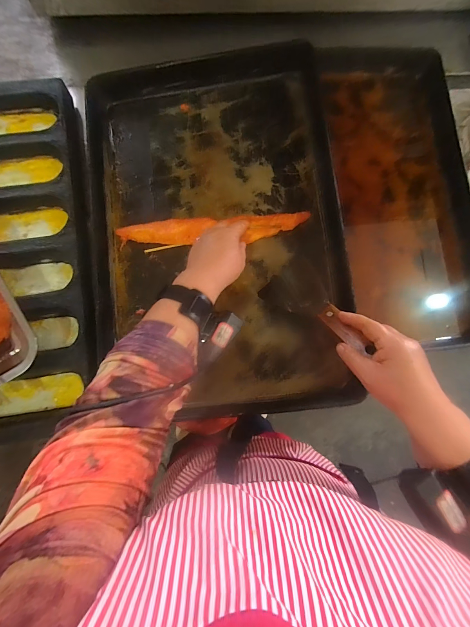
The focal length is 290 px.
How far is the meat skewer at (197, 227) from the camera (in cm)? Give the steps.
Edge pixels: (116, 231), (304, 222)
Physical span: about 32.7 cm
Apparent span = sqrt((304 - 116)^2 + (231 - 222)^2) = 188 px
Distance from the camera = focal length * physical span / apparent span = 290 * 32.7 / 188 = 50.4 cm
